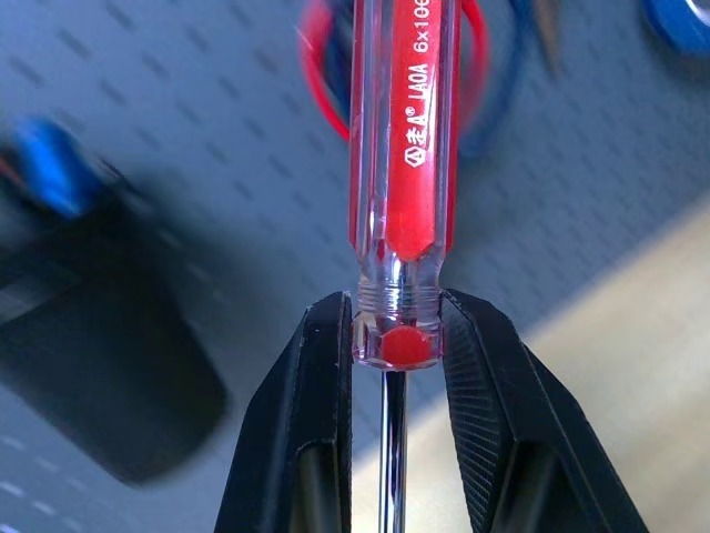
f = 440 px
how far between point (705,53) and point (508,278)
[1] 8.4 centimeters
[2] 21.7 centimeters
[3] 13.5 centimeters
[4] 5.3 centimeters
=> [2]
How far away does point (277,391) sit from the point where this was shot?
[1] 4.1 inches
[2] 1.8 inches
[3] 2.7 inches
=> [3]
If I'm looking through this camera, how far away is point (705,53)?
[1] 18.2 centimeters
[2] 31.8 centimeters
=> [2]
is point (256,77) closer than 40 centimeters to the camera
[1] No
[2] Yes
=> [2]
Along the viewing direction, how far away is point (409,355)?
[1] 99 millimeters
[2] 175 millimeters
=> [1]
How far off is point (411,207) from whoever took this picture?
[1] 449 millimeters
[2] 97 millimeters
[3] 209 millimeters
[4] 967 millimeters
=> [2]
